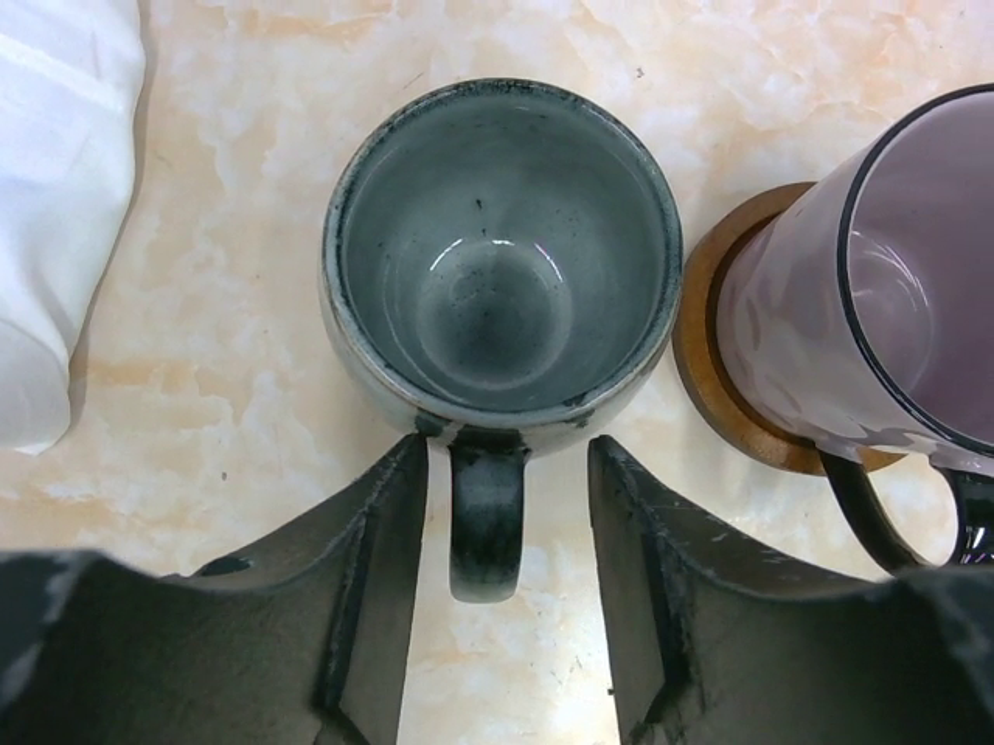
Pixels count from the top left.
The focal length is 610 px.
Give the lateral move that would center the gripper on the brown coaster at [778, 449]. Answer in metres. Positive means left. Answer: -0.096
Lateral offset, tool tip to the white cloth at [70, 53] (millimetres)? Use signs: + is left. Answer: +153
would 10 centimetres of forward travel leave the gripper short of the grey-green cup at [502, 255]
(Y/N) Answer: N
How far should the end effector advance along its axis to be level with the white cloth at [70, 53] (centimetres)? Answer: 13.6
